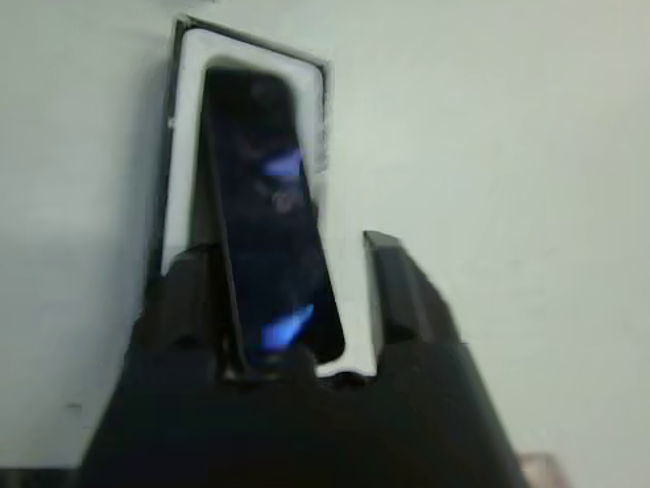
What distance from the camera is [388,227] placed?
169mm

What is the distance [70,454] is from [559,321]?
0.754ft

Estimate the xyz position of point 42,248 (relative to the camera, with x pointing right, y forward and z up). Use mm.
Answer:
(-83, 111, -1)

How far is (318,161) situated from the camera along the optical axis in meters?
0.131

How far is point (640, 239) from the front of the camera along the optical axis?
0.852ft

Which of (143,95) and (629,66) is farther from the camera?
(629,66)

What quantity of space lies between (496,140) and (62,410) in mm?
213

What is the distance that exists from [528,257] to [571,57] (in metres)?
0.125

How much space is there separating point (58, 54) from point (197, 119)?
0.050 metres

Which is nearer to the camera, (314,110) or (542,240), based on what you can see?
(314,110)

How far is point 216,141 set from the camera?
11.5 cm

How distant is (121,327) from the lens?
0.386ft

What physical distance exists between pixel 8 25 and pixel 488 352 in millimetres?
224

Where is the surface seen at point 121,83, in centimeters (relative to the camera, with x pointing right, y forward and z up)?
(-6.6, 12.7, 5.2)

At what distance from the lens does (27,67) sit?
11.5 cm

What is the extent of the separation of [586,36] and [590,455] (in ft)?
0.813

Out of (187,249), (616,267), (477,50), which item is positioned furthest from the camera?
(616,267)

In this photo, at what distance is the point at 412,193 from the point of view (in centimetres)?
17.7

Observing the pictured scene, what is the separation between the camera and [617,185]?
0.251 metres

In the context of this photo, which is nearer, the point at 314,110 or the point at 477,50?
the point at 314,110

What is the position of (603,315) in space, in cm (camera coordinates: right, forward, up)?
(16.4, 23.6, -4.3)

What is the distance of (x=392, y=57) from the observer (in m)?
0.178

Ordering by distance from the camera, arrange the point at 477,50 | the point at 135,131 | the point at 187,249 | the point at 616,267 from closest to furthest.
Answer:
the point at 187,249, the point at 135,131, the point at 477,50, the point at 616,267
